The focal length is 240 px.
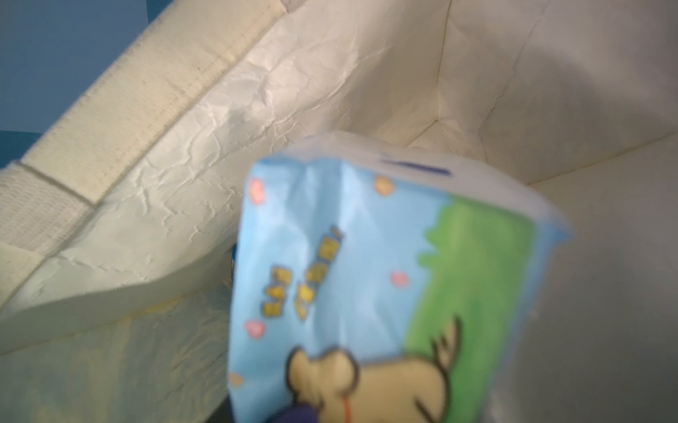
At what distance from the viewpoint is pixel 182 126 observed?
107 mm

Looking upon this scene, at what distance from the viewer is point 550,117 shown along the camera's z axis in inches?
6.67

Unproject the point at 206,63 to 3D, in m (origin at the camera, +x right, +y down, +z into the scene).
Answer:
(-0.055, -0.055, 0.100)

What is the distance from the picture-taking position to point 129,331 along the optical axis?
7.21 inches

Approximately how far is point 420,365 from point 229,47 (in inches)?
4.88

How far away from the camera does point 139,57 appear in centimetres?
9.5

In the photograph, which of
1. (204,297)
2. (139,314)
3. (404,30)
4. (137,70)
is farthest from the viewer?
(204,297)

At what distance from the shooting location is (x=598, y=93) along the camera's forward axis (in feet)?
0.448

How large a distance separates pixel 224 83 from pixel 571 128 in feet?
0.716

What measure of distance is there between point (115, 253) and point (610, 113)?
29.5 centimetres

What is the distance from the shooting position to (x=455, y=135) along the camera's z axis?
0.293 meters

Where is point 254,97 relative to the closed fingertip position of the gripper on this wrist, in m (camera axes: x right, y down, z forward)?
(-0.042, -0.099, 0.021)

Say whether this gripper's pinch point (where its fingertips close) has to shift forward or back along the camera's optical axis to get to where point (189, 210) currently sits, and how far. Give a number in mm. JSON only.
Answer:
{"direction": "forward", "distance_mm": 47}

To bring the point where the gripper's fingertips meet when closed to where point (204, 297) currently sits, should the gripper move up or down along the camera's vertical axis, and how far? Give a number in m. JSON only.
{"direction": "down", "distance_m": 0.042}

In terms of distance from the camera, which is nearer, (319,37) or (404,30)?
(319,37)

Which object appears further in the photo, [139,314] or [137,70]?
[139,314]

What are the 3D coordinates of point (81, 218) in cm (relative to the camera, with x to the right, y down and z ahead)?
(-11.9, 0.6, 11.0)

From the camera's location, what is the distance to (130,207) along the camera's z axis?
4.69 inches

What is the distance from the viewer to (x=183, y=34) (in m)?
0.095

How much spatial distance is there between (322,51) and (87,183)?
12.1cm

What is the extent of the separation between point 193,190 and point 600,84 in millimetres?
235

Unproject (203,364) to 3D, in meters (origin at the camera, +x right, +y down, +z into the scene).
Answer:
(-0.120, 0.134, 0.212)

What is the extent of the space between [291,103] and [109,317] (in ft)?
0.642

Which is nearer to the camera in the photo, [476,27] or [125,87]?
[125,87]

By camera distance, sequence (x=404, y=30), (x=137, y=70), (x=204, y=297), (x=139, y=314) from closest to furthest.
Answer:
1. (x=137, y=70)
2. (x=404, y=30)
3. (x=139, y=314)
4. (x=204, y=297)

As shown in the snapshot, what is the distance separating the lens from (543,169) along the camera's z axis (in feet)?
0.672

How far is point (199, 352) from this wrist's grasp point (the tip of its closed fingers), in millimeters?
190
